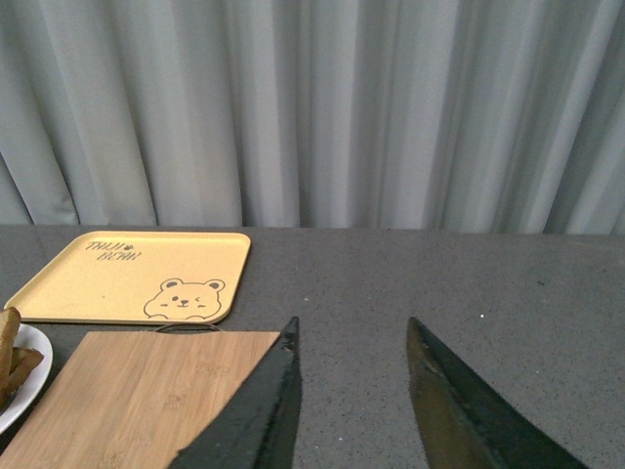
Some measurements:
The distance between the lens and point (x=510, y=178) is 0.71 meters.
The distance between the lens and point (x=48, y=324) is 0.51 meters.
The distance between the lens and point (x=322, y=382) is 0.43 meters.
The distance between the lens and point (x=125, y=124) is 0.64 meters.
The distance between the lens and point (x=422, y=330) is 0.09 meters.
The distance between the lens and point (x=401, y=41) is 0.61 meters.
